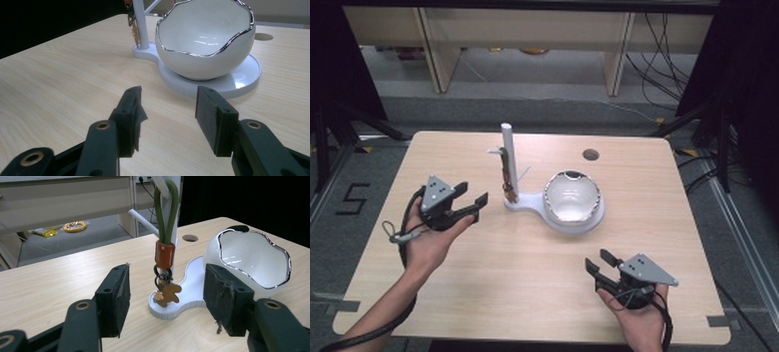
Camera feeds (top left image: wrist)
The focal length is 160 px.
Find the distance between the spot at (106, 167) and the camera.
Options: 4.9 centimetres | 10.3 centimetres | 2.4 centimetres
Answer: 4.9 centimetres
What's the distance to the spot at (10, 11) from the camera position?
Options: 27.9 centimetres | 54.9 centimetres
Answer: 54.9 centimetres
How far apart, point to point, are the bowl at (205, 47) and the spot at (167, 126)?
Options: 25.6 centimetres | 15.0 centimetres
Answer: 15.0 centimetres
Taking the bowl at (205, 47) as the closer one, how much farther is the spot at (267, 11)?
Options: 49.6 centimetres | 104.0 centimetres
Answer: 104.0 centimetres
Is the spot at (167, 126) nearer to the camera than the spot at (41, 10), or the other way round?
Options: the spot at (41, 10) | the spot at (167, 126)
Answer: the spot at (167, 126)
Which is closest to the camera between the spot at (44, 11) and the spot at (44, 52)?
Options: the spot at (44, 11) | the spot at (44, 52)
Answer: the spot at (44, 52)
